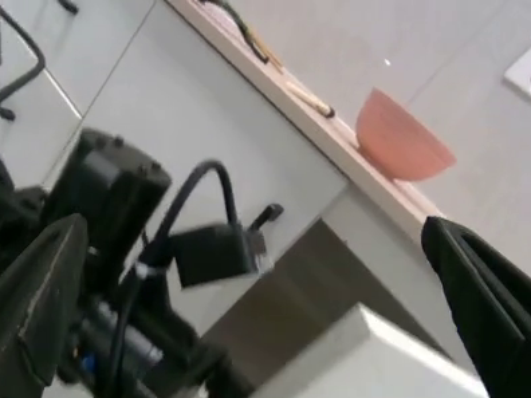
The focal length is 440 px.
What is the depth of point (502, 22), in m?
0.889
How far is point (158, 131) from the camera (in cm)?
61.7
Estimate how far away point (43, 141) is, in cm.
75.6
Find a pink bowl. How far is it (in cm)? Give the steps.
Pixel: (401, 148)
Edge pixels: (359, 111), (432, 175)
Size in the image = √((432 - 359)² + (175 - 111)²) = 97 px
True size ≈ 12.2 cm
Depth = focal length × true size / size in the image = 440 × 12.2 / 97 = 55.3 cm
